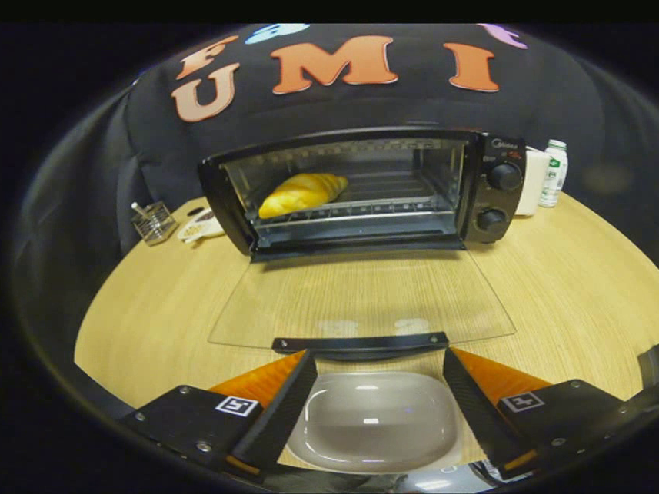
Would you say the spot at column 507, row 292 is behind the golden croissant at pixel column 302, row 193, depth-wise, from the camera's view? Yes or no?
No.
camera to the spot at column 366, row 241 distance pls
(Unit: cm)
30.5 centimeters.
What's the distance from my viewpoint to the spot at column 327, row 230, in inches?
13.0 inches.
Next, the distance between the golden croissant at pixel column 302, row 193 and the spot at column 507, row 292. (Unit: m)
0.270 meters.
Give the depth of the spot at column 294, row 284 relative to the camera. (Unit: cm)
30.7 centimeters.
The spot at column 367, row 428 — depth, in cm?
14.1 centimeters.
